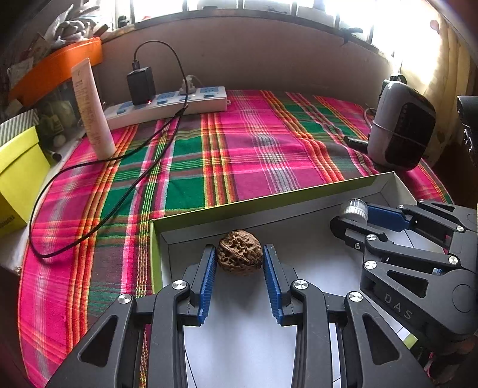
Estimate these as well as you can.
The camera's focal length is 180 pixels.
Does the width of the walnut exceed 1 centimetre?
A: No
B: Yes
B
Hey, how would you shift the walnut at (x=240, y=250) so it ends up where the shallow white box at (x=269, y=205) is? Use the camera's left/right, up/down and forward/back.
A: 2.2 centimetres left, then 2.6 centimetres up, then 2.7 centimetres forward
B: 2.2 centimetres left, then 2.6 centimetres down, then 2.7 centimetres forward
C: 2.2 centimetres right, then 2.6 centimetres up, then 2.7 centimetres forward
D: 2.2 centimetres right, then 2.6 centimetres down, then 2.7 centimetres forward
C
